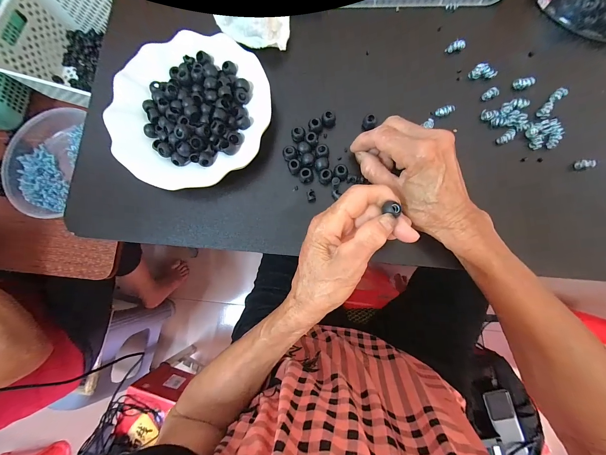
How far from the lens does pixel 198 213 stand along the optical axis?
28.3 centimetres

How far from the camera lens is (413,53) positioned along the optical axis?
316mm

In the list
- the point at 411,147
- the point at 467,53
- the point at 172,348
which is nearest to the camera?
the point at 411,147

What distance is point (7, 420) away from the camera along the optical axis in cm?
55.0

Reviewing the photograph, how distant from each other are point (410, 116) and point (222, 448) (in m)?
0.418

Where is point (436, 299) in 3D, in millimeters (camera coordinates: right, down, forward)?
(332, 180, 636)

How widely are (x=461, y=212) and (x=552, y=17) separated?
0.905 ft

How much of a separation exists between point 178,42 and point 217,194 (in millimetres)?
182

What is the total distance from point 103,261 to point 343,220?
0.541 meters

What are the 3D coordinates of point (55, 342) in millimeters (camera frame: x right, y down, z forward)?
(-517, 241, 534)

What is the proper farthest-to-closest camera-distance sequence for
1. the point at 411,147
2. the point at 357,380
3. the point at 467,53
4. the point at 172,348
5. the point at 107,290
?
the point at 172,348
the point at 107,290
the point at 467,53
the point at 357,380
the point at 411,147

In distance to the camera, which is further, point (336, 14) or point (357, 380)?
point (336, 14)

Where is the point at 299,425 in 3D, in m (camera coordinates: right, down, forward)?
(-0.003, 0.160, 0.207)

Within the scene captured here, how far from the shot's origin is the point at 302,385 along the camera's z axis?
252 millimetres

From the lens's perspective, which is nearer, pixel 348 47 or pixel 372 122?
pixel 372 122

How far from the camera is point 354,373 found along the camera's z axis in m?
0.285

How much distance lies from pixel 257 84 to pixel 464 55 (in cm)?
24.7

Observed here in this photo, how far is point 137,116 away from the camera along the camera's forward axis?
287mm

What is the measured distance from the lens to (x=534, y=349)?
0.219m

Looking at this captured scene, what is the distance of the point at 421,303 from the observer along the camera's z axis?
648 millimetres

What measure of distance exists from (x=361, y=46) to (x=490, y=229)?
265mm

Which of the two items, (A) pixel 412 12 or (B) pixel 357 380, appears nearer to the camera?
(B) pixel 357 380

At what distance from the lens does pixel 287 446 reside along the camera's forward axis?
0.596 feet
